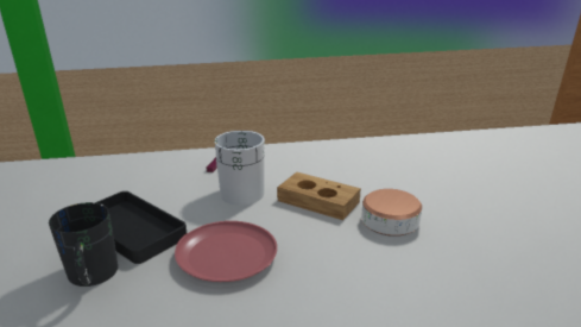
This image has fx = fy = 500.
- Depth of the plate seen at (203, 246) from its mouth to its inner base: 1.0 cm
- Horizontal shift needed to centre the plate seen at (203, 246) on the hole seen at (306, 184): 19.2 cm
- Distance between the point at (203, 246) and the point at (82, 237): 16.6 cm
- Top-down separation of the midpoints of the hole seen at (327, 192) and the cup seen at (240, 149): 14.2 cm
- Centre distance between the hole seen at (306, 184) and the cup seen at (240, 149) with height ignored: 10.6 cm
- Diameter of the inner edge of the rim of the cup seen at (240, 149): 7.2 cm
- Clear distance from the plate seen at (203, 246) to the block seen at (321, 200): 9.3 cm
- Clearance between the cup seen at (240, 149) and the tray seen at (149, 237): 10.0 cm
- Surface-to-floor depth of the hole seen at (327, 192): 1.6 cm
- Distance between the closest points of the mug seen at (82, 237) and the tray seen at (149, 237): 1.1 cm
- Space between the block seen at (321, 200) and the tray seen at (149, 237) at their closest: 16.1 cm
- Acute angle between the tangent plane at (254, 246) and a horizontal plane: 1°
